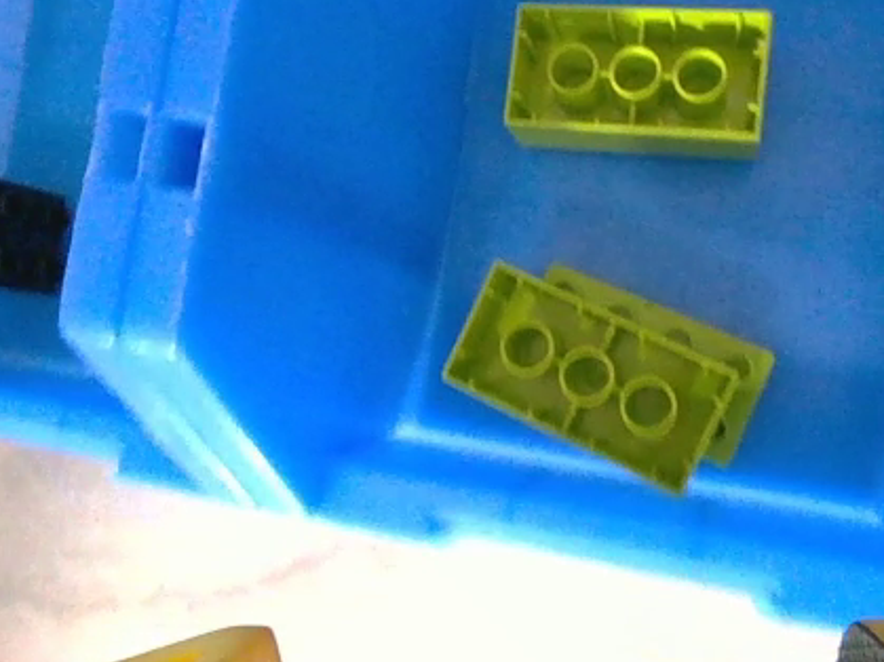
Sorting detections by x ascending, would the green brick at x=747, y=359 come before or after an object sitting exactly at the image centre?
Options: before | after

after

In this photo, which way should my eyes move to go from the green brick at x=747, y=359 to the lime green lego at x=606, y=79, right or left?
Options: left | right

left

